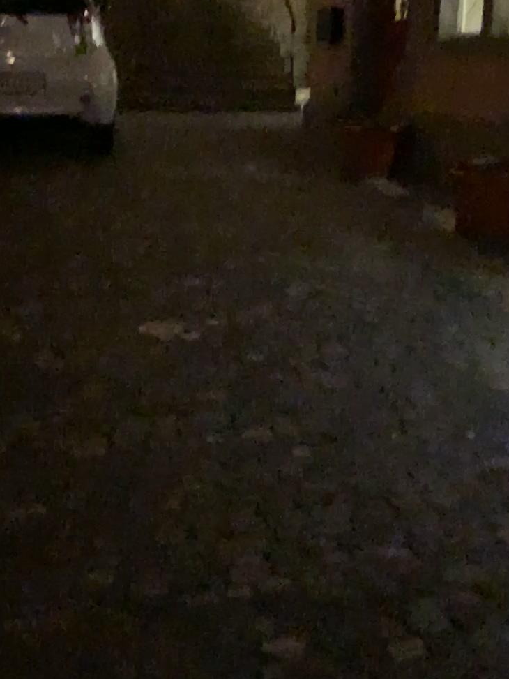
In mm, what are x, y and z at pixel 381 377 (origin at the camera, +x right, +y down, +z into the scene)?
(449, 133, 3921)

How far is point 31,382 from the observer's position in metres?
3.80

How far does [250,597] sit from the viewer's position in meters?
2.54

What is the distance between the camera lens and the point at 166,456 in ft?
10.7

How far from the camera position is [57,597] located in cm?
253

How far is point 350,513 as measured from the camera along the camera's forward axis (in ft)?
9.66

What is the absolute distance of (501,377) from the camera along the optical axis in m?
3.95

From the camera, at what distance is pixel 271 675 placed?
225 cm

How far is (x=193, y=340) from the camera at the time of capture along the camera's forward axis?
13.9 feet

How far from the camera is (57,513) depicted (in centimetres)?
292
